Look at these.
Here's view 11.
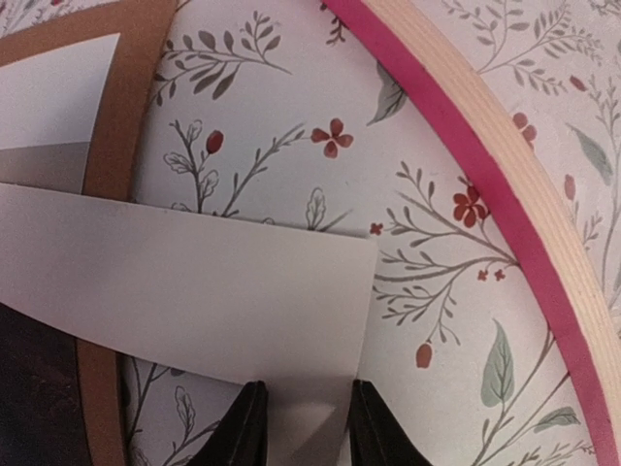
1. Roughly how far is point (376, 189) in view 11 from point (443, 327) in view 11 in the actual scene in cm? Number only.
4.8
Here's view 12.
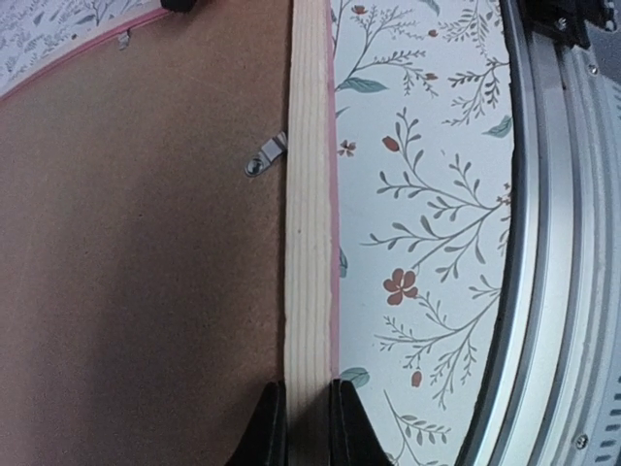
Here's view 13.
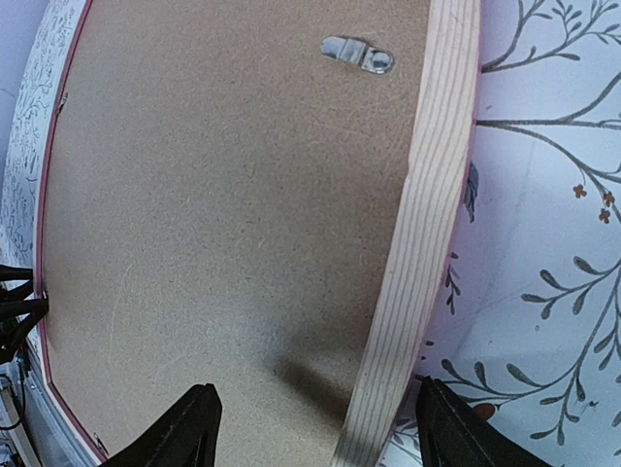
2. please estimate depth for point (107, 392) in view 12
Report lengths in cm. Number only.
13.5
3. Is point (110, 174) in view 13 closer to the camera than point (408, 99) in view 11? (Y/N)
N
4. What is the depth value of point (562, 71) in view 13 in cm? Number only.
7.2
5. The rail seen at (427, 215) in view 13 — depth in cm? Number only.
8.9
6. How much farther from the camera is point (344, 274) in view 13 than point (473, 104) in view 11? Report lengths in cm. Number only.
2.1
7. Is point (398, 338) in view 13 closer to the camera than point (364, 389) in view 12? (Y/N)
Y
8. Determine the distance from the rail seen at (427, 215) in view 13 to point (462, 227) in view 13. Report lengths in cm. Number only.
1.2
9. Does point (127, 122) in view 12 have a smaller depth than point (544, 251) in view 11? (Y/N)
N
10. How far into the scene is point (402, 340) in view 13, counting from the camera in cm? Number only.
9.0
